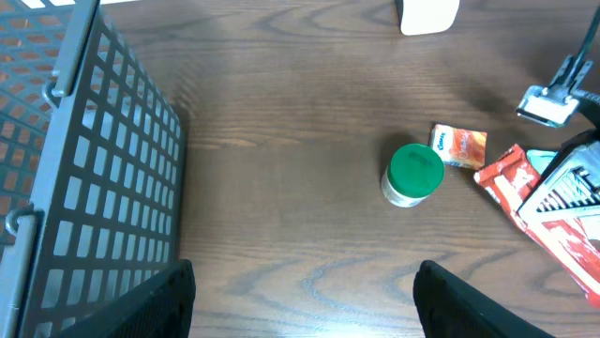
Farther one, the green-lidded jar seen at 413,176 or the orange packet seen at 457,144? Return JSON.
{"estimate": "orange packet"}
